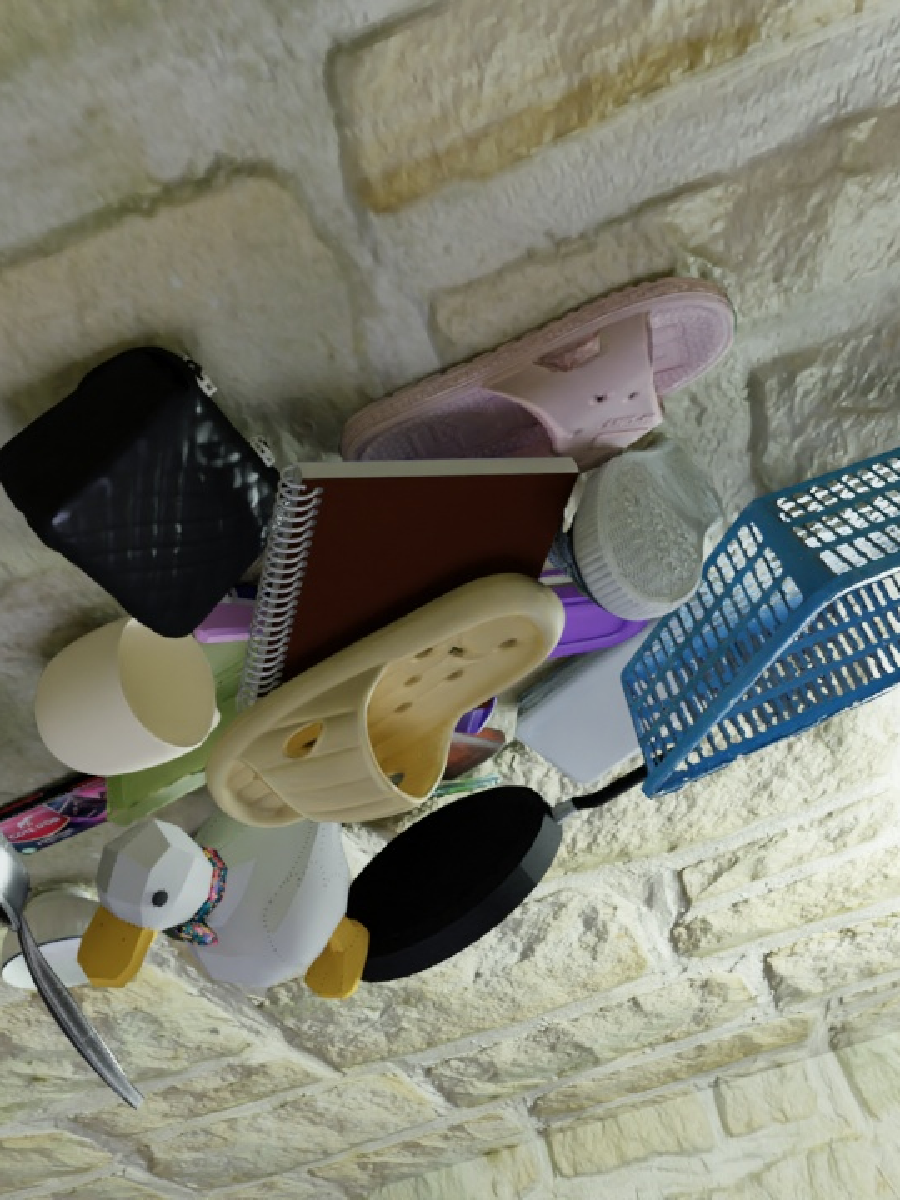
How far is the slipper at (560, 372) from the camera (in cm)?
88.7
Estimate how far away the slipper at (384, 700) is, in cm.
93.3
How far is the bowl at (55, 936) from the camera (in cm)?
138.8
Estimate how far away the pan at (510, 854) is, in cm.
128.8
